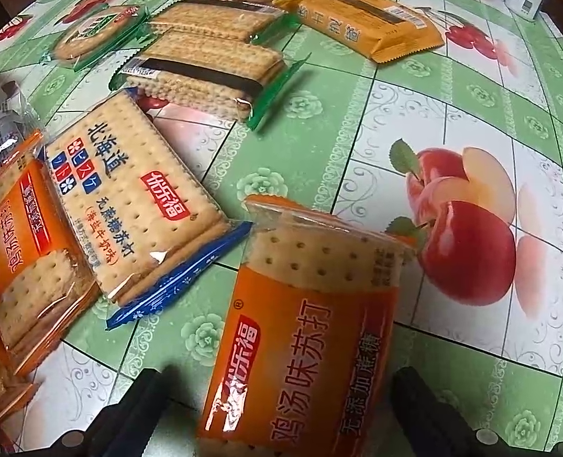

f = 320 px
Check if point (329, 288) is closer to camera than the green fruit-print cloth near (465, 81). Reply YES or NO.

YES.

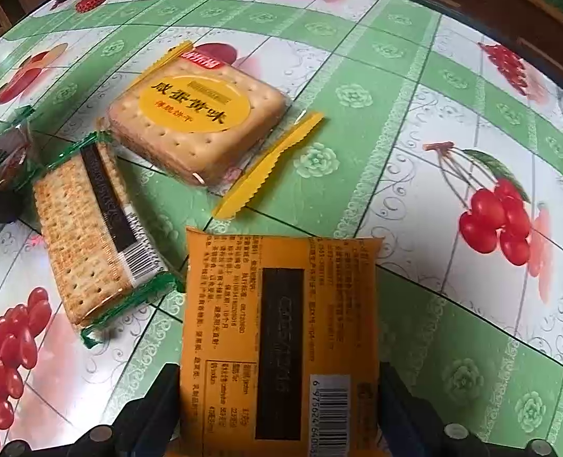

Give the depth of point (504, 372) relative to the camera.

Approx. 11 centimeters.

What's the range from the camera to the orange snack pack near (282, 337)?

Approx. 10 centimeters.

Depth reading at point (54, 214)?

Approx. 12 centimeters.

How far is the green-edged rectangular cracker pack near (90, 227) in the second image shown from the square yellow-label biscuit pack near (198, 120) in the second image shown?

Approx. 6 centimeters.

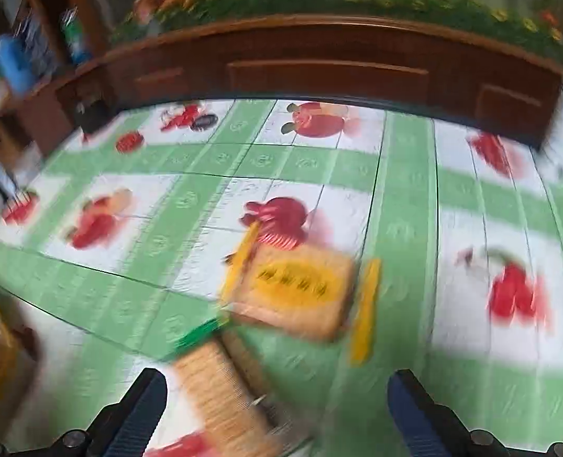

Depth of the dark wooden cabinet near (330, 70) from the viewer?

Approx. 93 centimeters.

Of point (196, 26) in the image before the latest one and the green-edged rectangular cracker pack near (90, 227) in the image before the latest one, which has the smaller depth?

The green-edged rectangular cracker pack near (90, 227) in the image before the latest one.

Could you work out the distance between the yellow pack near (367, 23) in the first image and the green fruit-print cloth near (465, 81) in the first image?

Approx. 7 centimeters.

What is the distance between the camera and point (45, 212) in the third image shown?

Approx. 34 centimeters.

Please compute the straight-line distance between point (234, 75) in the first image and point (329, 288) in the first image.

Approx. 11 centimeters.

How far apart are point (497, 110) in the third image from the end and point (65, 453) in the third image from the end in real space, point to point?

Approx. 26 centimeters.

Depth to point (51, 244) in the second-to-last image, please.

Approx. 11 centimeters.

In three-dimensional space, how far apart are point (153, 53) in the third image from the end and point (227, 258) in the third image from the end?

Approx. 13 centimeters.

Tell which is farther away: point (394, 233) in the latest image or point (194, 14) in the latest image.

Point (194, 14) in the latest image.

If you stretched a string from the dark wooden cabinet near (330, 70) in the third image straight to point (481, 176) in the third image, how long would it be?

Approx. 79 centimeters.

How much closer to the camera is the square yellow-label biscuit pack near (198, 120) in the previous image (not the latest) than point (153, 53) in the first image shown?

2 centimeters.

